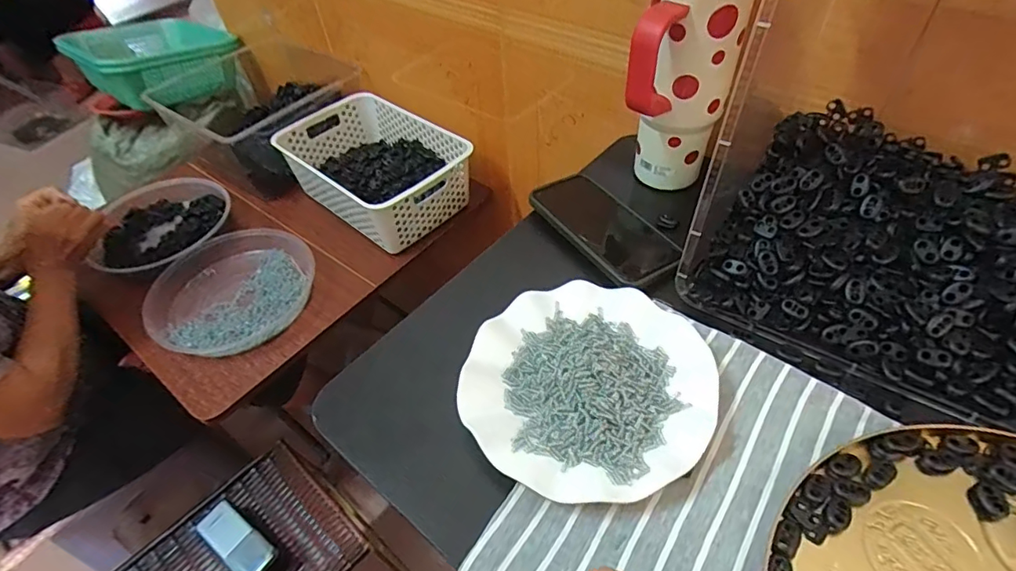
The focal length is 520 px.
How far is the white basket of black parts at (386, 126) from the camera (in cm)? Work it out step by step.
Edge pixels: (308, 115), (451, 218)
Real size ≈ 30.3 cm
Size in pixels = √((451 − 308)² + (218 − 115)²) = 176 px
Distance = focal length × real size / size in pixels = 520 × 30.3 / 176 = 89.5 cm
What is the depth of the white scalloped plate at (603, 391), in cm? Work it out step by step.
Edge pixels: (455, 393), (718, 393)
Real size ≈ 20.0 cm
Size in pixels = 718 − 455 = 263 px
Distance = focal length × real size / size in pixels = 520 × 20.0 / 263 = 39.5 cm
